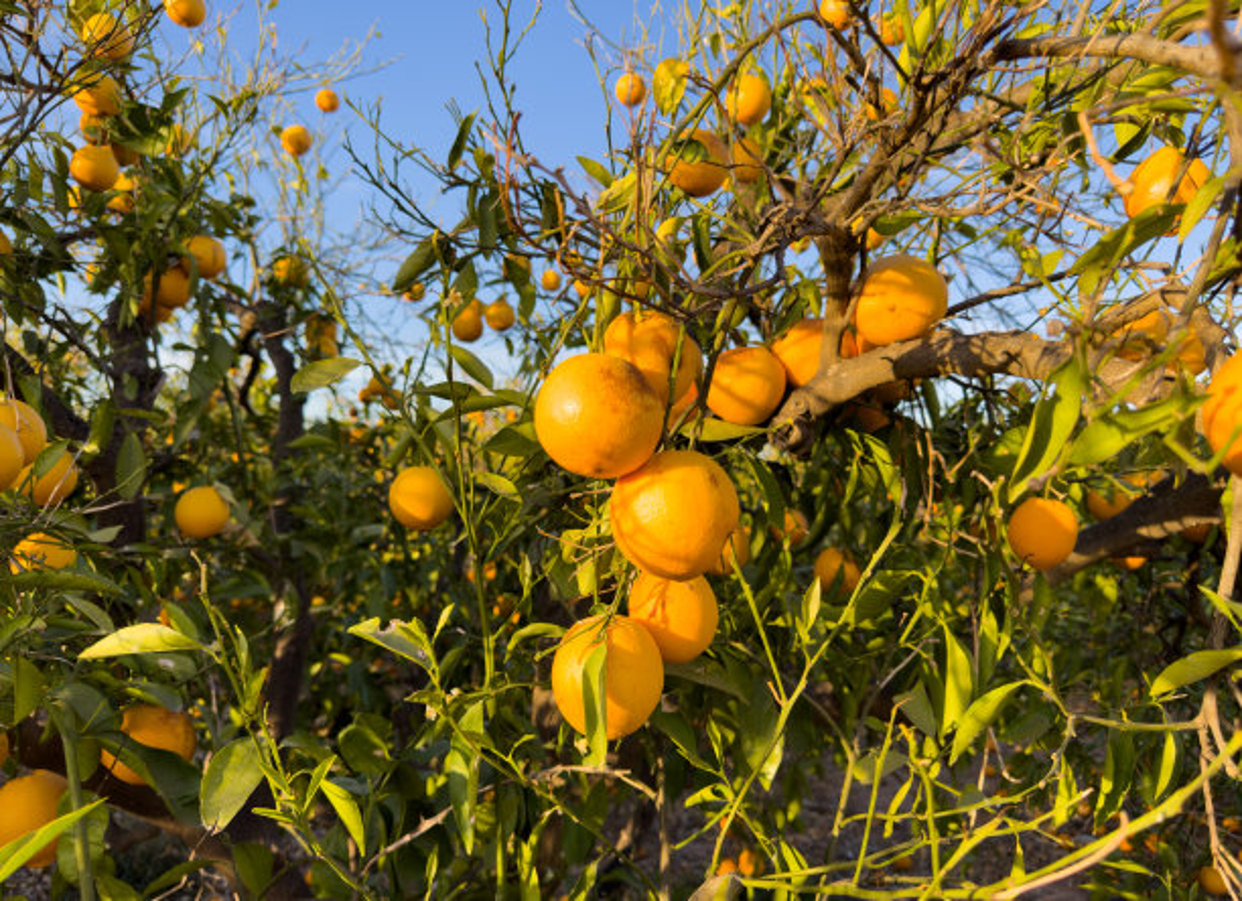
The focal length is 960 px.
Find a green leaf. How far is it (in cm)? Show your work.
Position in the image: (141, 642)
Edge pixels: (78, 656), (199, 644)
Size in pixels = sqrt((199 - 78)^2 + (656 - 644)^2) = 122 px
Real size: about 7.8 cm
Distance from the camera = focal length * real size / size in pixels = 960 * 7.8 / 122 = 61.4 cm
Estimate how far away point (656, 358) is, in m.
0.687
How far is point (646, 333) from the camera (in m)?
0.690
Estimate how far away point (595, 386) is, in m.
0.586
